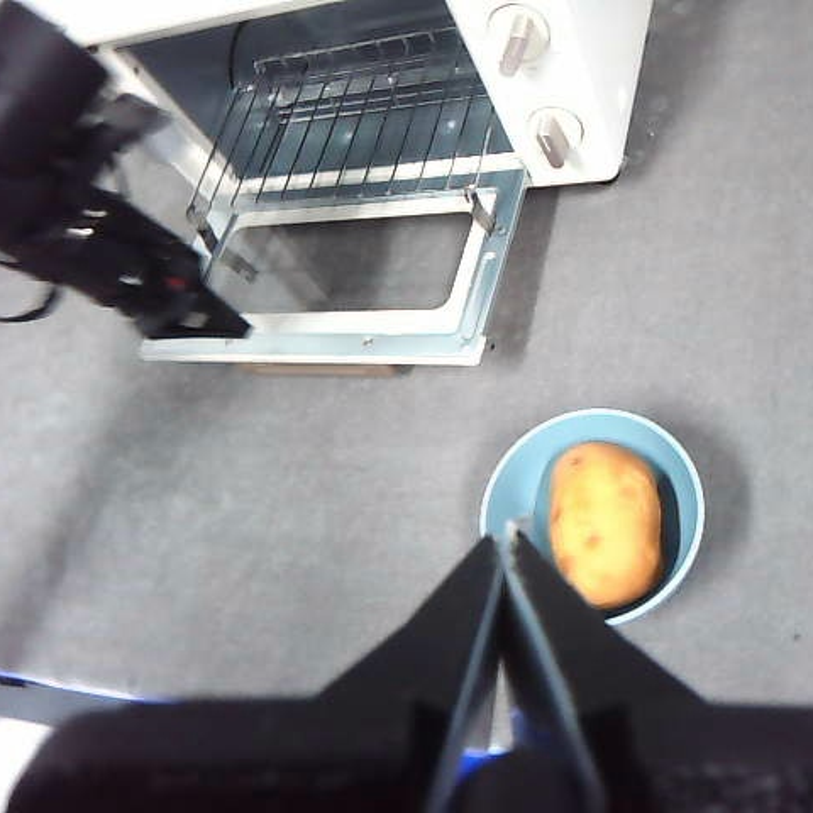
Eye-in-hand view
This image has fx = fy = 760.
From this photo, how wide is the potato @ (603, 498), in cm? Approx. 5.8 cm
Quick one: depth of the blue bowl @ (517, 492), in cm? Approx. 45.1 cm
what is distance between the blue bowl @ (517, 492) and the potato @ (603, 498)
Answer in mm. Approx. 68 mm
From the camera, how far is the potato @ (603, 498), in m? Approx. 0.400 m
